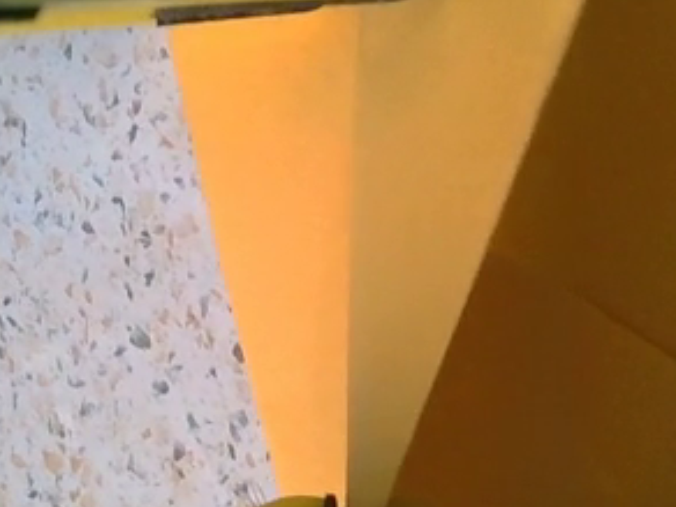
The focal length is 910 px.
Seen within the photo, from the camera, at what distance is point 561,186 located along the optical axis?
0.304 ft

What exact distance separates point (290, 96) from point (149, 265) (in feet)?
0.12

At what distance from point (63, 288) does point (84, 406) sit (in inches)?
0.77

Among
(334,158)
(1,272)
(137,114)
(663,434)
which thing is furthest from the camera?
(1,272)

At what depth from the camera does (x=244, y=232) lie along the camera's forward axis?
0.12m

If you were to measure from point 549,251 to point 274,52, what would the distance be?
0.152ft

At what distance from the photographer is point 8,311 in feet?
0.53

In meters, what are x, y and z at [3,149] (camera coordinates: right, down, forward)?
(-0.059, -0.018, 0.158)

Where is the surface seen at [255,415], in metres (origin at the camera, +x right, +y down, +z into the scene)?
(-0.011, 0.022, 0.126)

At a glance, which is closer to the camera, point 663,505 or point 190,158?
point 663,505

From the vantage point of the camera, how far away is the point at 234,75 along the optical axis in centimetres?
12.2

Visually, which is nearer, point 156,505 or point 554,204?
point 554,204

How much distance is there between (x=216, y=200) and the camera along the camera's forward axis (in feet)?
0.41

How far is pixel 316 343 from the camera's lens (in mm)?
117

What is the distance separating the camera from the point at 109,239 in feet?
0.47

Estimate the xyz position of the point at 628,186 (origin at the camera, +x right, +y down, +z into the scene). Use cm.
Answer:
(2.9, -0.7, 8.9)

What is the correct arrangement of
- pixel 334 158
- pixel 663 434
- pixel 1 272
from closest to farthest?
1. pixel 663 434
2. pixel 334 158
3. pixel 1 272

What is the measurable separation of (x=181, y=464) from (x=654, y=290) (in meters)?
0.08

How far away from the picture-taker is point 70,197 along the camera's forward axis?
14.8 cm

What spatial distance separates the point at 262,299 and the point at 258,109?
2.5 cm

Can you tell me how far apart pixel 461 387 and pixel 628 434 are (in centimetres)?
1.9

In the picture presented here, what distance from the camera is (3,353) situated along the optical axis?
0.16 metres

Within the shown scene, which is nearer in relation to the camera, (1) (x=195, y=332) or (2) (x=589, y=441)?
(2) (x=589, y=441)
